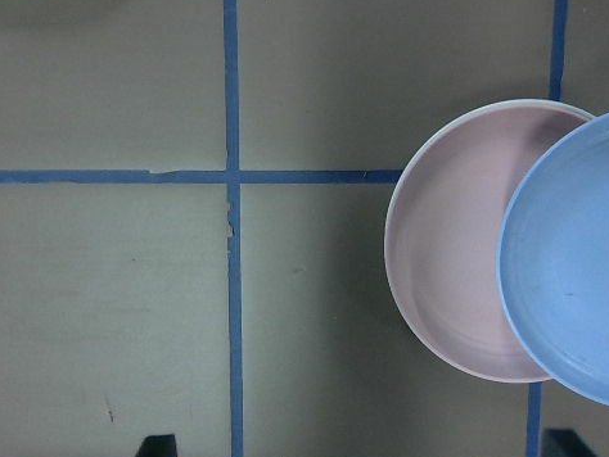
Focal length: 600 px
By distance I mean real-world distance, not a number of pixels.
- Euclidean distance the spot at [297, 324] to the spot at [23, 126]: 259 millimeters
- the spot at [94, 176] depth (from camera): 458 millimeters
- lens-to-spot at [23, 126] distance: 455 millimeters
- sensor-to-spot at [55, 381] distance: 487 millimeters
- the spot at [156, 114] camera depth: 451 millimeters
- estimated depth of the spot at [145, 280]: 471 millimeters
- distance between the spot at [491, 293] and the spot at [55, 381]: 357 millimeters
